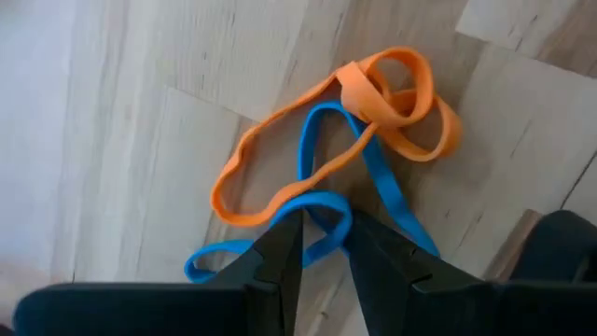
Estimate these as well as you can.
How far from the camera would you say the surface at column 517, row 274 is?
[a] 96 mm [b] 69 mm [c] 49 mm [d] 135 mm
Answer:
a
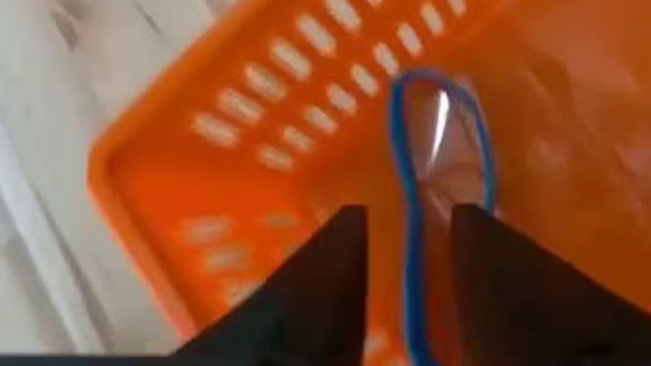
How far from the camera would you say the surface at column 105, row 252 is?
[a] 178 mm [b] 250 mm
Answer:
a
